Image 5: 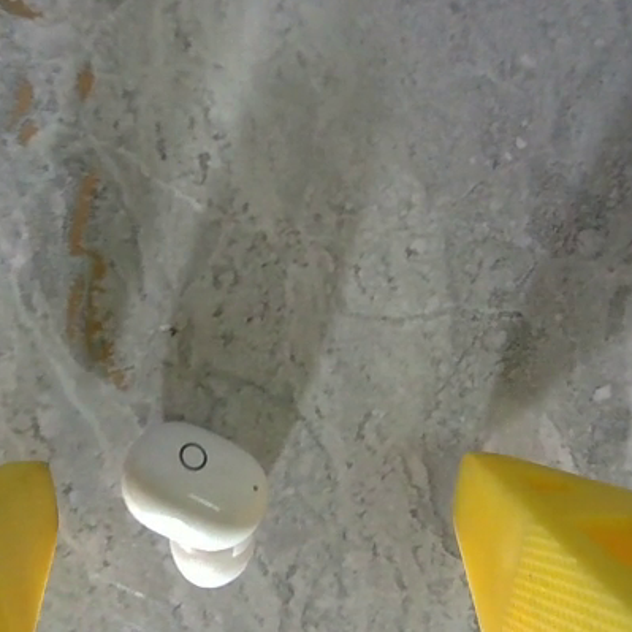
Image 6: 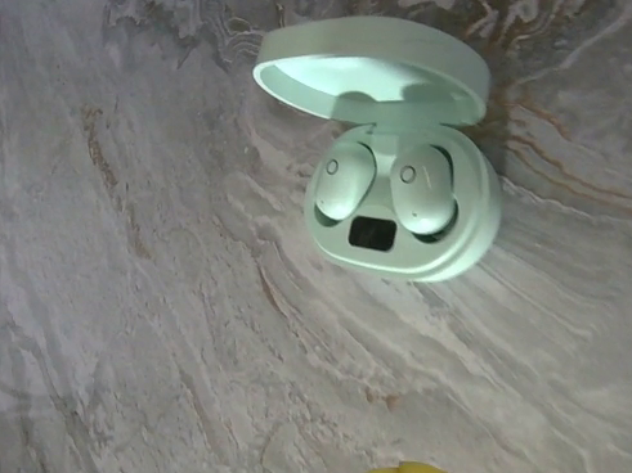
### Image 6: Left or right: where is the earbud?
right

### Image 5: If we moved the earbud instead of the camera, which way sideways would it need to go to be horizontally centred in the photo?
right

